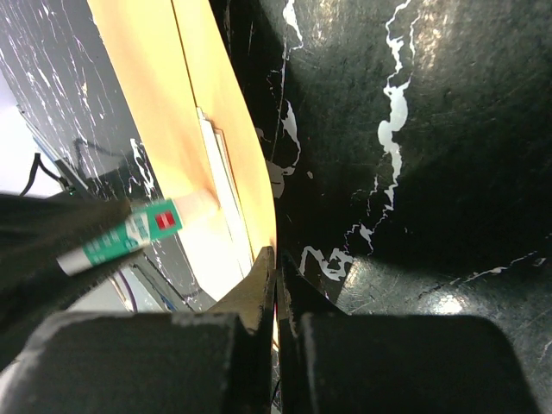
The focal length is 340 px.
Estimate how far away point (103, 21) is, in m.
0.186
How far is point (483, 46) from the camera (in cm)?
6.6
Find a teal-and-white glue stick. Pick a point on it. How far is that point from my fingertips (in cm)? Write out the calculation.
Where the fingertips would meet: at (275, 254), depth ≈ 14.9 cm
Teal-and-white glue stick: at (158, 220), depth ≈ 17.3 cm
Forward = object depth - fingertip depth = 17.3 - 14.9 = 2.4 cm
Right of the fingertips ≈ -6.0 cm
Down from the fingertips ≈ -1.4 cm
Distance = √(forward² + right² + down²) = √(2.4² + (-6.0)² + (-1.4)²) = 6.6 cm
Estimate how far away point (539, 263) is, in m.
0.078
